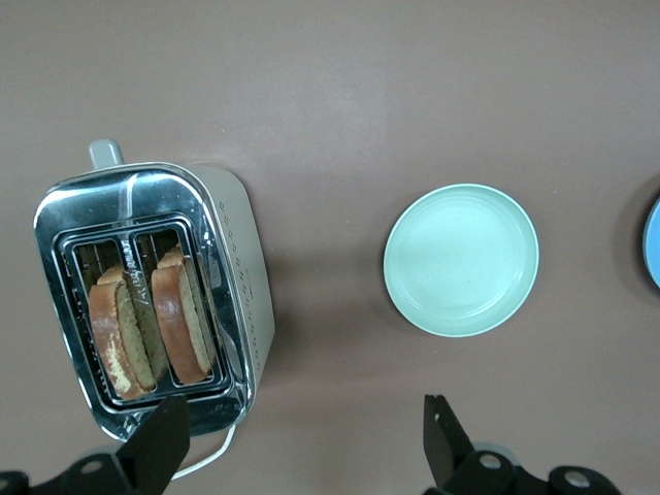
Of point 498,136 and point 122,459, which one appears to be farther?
point 498,136

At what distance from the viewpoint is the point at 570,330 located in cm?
55.1

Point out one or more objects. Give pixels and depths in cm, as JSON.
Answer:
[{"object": "slices", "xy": [119, 330], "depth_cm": 30.1}, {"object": "toaster", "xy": [242, 299], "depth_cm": 36.0}]

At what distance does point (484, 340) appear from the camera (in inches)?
21.61

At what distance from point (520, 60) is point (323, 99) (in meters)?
0.24

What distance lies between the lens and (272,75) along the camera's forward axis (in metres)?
0.47

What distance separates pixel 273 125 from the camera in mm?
484

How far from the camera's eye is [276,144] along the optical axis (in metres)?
0.49

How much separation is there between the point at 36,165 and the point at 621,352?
81.2 cm

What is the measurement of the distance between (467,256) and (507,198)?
3.43 inches

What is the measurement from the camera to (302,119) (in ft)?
1.59

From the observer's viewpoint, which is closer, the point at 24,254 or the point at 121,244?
the point at 121,244

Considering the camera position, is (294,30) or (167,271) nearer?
(167,271)

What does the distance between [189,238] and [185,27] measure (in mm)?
287

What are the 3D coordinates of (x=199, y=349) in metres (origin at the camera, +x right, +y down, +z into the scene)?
(-0.109, 0.079, 0.324)

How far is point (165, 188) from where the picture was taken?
1.039 feet

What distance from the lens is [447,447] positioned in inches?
4.61

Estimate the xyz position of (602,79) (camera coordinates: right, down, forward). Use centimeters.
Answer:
(33.2, -21.2, 48.8)
